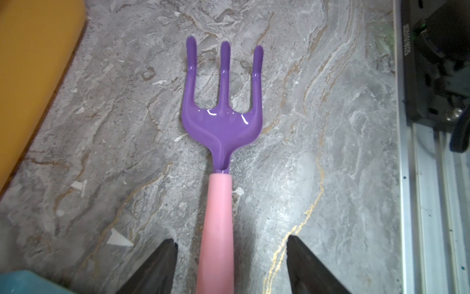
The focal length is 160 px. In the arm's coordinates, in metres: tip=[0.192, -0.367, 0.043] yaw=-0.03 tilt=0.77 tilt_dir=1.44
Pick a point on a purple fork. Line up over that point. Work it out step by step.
Purple fork: pixel (222, 122)
Where the gripper would land: (229, 240)
Error right in the picture ~ -0.004 m
Error up in the picture ~ 0.082 m
Picture right, in the arm's axes = (cos(yaw), sin(yaw)) = (cos(-0.03), sin(-0.03)) = (1.000, -0.030)
Picture up, in the arm's axes = (-sin(yaw), cos(yaw)) = (0.030, 1.000)
Move = error right * picture right + error up * picture up = -0.004 * (1.000, -0.030) + 0.082 * (0.030, 1.000) = (-0.002, 0.082) m
New position = tip + move = (0.192, -0.367) + (-0.002, 0.082) = (0.190, -0.285) m
Distance to move = sqrt((-0.002)**2 + 0.082**2) = 0.082 m
Already lined up (within 0.02 m)? 0.082 >= 0.02, so no
